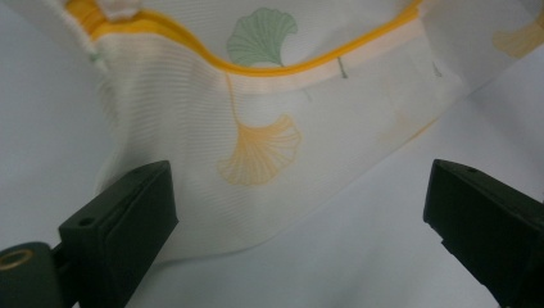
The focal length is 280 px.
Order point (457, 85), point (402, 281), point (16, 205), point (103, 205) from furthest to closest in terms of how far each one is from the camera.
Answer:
point (457, 85) > point (402, 281) > point (16, 205) > point (103, 205)

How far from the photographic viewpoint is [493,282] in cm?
6.6

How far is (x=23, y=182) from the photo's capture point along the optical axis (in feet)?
0.344

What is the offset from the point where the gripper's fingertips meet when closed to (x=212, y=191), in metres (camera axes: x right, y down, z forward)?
(-0.034, 0.009, 0.001)

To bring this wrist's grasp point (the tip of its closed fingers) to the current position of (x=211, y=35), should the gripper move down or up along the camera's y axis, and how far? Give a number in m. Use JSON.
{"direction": "up", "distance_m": 0.071}

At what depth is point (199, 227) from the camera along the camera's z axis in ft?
0.378

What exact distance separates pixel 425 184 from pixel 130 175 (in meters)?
0.175

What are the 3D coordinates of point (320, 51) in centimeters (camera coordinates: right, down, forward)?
(3.2, -6.5, 17.8)

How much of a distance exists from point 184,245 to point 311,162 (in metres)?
0.076

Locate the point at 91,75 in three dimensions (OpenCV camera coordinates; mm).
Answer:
(-79, -35, 122)

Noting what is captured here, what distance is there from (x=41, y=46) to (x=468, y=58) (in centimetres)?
29.4

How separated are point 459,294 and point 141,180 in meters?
0.192

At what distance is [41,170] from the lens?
0.108m

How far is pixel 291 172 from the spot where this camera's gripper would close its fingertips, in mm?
33

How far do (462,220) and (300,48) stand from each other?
0.133 metres

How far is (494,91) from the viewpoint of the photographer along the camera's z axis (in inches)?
9.65

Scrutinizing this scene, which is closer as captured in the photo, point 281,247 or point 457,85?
point 281,247

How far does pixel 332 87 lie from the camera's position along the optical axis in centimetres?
17.4

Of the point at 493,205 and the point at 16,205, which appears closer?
the point at 493,205

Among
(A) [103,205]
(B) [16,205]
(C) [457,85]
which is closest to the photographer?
(A) [103,205]

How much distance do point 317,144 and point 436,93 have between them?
0.123 meters

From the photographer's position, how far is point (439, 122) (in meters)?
0.204

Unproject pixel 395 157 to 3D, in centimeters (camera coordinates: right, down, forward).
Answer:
(8.0, 0.2, 17.8)

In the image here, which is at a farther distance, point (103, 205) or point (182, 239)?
point (182, 239)

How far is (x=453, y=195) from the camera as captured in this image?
0.078 metres

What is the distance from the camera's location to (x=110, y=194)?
0.065 meters

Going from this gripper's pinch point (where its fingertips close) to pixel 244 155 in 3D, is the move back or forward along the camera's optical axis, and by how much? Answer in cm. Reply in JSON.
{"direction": "forward", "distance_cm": 2.5}
